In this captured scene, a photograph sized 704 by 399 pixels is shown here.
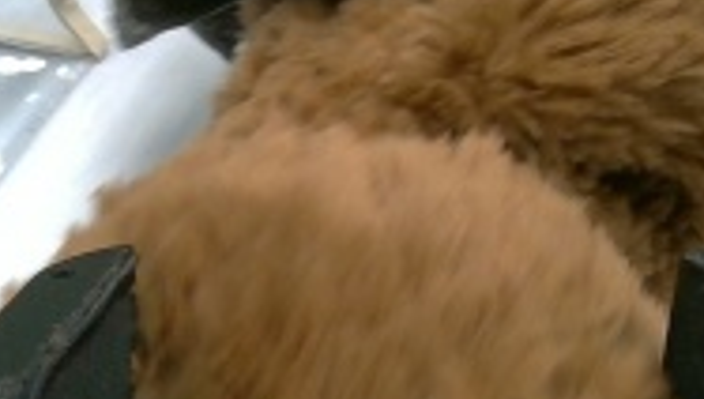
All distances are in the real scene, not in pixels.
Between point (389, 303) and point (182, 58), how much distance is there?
0.262m

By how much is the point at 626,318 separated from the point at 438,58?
0.233 feet

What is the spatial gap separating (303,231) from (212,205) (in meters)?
0.015

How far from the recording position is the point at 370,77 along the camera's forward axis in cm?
16.2

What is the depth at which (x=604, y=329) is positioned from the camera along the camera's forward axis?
104mm

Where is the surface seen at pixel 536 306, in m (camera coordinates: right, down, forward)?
(0.023, 0.014, 0.103)

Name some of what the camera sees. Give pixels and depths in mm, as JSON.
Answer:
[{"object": "bear", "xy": [476, 359], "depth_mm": 97}]

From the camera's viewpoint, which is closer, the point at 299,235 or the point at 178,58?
the point at 299,235

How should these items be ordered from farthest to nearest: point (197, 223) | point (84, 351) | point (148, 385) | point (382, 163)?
point (382, 163) > point (197, 223) > point (148, 385) > point (84, 351)

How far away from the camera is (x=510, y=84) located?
15.6 centimetres

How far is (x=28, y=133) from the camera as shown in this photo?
0.309 meters

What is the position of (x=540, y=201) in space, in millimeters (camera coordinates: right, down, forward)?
(28, 0, 125)

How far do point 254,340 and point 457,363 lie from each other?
25 millimetres

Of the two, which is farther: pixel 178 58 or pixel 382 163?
pixel 178 58

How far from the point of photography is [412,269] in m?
0.108

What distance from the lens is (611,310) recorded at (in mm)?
107

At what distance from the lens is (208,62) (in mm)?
343

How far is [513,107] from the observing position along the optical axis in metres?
0.155
